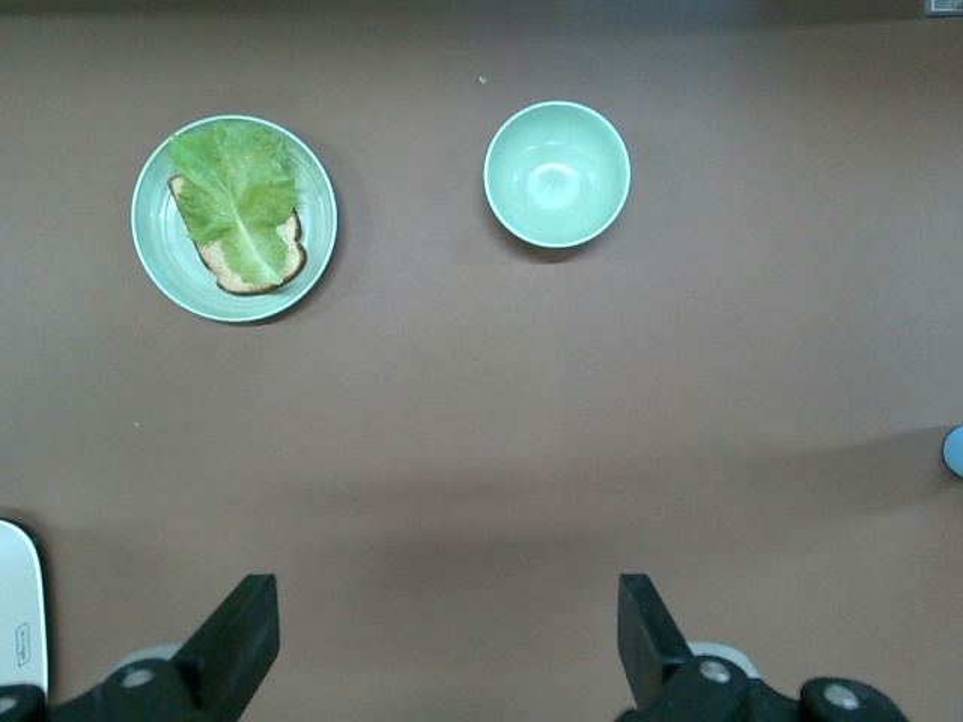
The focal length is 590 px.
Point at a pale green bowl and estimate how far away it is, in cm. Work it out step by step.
Position in the image: (557, 161)
Edges: (505, 122), (609, 226)
Apparent size = √((609 - 505)² + (226 - 122)²) = 147 px
Real size ≈ 13.6 cm
Depth = focal length × real size / apparent size = 590 × 13.6 / 147 = 54.6 cm
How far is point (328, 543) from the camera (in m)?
0.602
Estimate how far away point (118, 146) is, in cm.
58.6
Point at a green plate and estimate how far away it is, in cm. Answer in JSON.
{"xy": [166, 248], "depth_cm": 57.4}
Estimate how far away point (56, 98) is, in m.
0.583
